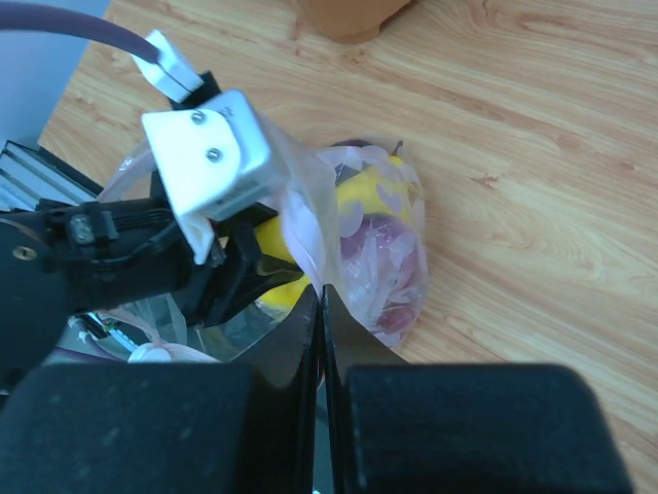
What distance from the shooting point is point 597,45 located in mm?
352

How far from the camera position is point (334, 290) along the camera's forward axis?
5.47 inches

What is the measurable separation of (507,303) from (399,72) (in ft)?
0.83

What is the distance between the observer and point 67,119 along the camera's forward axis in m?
0.57

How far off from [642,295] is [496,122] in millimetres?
190

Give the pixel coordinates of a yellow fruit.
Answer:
(362,193)

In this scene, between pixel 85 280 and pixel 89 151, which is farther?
pixel 89 151

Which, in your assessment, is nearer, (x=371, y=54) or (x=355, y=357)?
(x=355, y=357)

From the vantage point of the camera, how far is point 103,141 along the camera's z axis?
0.54 m

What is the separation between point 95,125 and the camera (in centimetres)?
55.3

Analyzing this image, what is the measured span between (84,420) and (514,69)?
435mm

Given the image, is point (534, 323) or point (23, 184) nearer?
point (534, 323)

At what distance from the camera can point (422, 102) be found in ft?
1.31

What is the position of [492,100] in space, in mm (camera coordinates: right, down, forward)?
(160, -138, 376)

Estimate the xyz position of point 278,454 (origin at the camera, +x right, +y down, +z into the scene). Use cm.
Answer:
(-0.7, 3.0, 5.6)

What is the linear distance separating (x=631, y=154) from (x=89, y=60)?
68.0 centimetres

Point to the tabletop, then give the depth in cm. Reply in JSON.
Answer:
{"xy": [535, 155], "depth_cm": 35.6}

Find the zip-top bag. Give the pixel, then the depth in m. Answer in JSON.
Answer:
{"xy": [308, 207], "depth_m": 0.160}

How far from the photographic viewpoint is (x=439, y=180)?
381 mm

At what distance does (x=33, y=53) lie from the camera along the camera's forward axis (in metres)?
0.58
